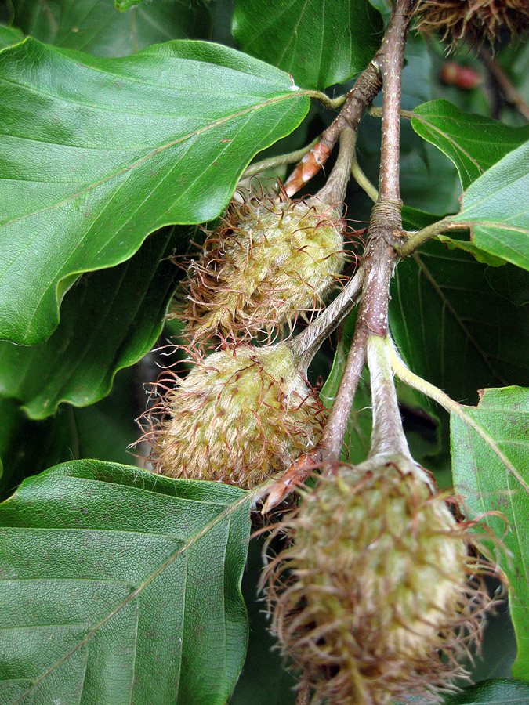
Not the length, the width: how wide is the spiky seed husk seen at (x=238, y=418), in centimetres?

Somewhere near 1.7 centimetres.

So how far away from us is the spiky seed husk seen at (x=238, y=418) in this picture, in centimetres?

10.6 centimetres or so.

